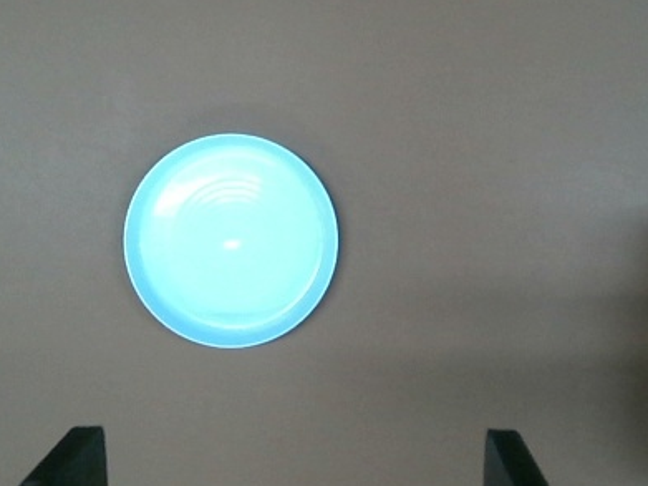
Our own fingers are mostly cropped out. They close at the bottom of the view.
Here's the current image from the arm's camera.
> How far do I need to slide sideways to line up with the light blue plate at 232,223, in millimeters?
left 81mm
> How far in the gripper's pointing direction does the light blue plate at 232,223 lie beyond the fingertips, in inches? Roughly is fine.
16in
